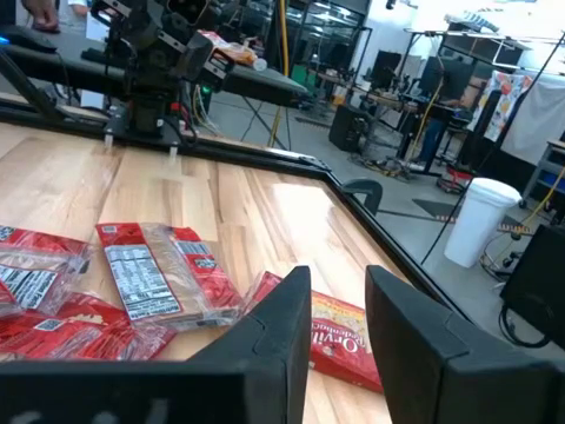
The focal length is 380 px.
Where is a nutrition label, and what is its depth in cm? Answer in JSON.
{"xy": [150, 300], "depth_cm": 32.2}
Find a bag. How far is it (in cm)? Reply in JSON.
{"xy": [179, 293], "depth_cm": 34.7}
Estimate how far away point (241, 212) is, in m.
0.56
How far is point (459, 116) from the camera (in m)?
4.35
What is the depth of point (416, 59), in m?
4.71
